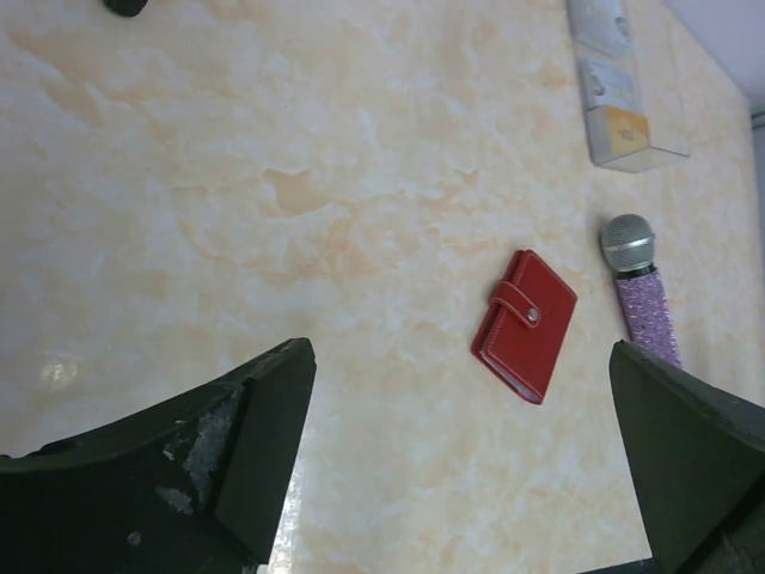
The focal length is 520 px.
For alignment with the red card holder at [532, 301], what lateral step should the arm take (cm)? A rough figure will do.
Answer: About 6 centimeters right, I think.
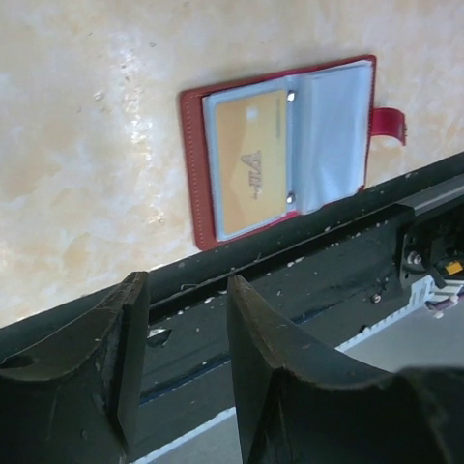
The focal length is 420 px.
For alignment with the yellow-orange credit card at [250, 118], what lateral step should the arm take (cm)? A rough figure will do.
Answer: About 4 centimeters right, I think.
